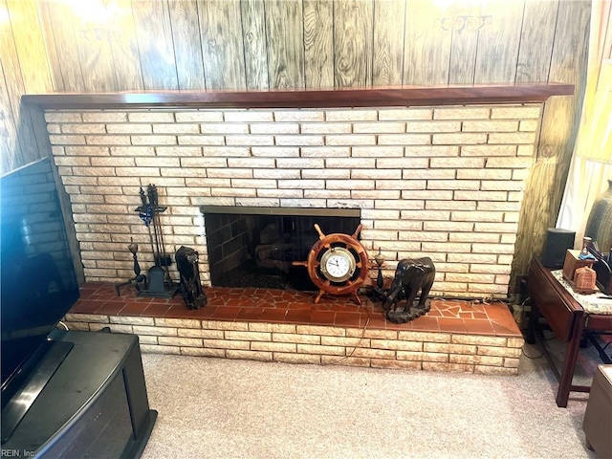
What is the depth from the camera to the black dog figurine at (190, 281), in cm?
263.0
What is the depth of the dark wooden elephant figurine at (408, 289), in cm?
245.5
